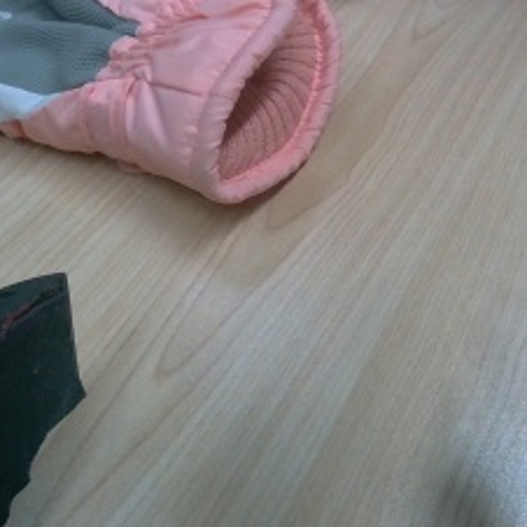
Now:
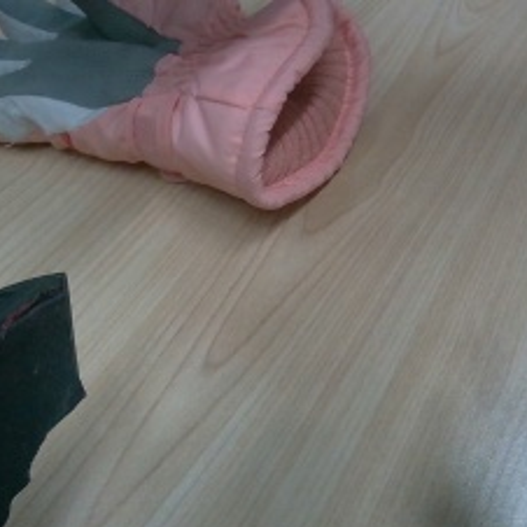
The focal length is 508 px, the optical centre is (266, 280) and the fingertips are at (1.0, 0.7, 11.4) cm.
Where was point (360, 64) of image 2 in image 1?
[329, 48]
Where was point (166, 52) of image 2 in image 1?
[123, 34]
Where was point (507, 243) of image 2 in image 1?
[480, 240]
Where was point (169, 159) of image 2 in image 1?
[123, 150]
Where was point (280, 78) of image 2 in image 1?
[239, 62]
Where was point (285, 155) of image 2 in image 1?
[247, 145]
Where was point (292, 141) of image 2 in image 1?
[255, 130]
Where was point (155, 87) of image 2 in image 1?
[109, 71]
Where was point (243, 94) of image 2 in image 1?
[199, 80]
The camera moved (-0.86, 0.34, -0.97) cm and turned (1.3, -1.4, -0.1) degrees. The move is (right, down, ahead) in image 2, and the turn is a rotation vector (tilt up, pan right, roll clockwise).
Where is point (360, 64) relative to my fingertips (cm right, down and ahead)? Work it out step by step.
Match in image 1: (329, 48)
Lens distortion: small
With the camera's turn undone = (329, 48) rotated by (-1.3, 1.4, 0.1) degrees = (341, 61)
Parallax in x = 341 - 360 = -19 px
Pixels from centre = 341 - 266 = 75 px
Depth = (focal length * move right - pixels from centre * move ahead) / parallax = (508 * (-0.86) - 75 * (-0.97)) / (-19) = (-436.88 - (-72.75)) / (-19) = -364.13 / (-19) = 19.2 cm
Right of the camera = (x - centre x) * depth / focal length = (360 - 266) * 19.2 / 508 = 3.6 cm
Down from the camera = (y - centre y) * depth / focal length = (64 - 280) * 19.2 / 508 = -8.2 cm
From the fingertips = (right, down, depth) - fingertips = (3.6, -8.2, 19.2) - (1.0, 0.7, 11.4) = (2.6, -8.9, 7.8) cm
Would the fingertips close on that exact spot? no
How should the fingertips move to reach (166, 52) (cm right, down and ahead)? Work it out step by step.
Match in image 1: (123, 34)
Lens distortion: small
With the camera's turn undone = (123, 34) rotated by (-1.3, 1.4, 0.1) degrees = (138, 49)
Parallax in x = 138 - 166 = -28 px
Pixels from centre = 138 - 266 = -128 px
Depth = (focal length * move right - pixels from centre * move ahead) / parallax = (508 * (-0.86) - (-128) * (-0.97)) / (-28) = (-436.88 - 124.16) / (-28) = -561.04 / (-28) = 20.0 cm
Right of the camera = (x - centre x) * depth / focal length = (166 - 266) * 20.0 / 508 = -3.9 cm
Down from the camera = (y - centre y) * depth / focal length = (52 - 280) * 20.0 / 508 = -9.0 cm
From the fingertips = (right, down, depth) - fingertips = (-3.9, -9.0, 20.0) - (1.0, 0.7, 11.4) = (-4.9, -9.7, 8.6) cm
Would the fingertips close on that exact spot? no
